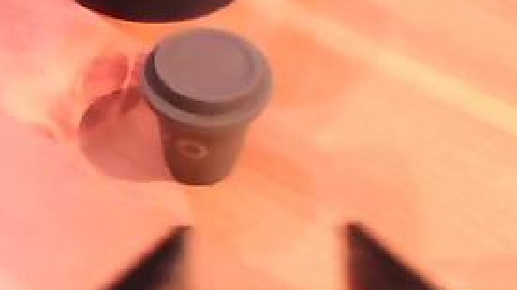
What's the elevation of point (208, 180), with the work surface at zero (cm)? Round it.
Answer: 0 cm.
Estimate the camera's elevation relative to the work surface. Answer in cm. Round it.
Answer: 21 cm.
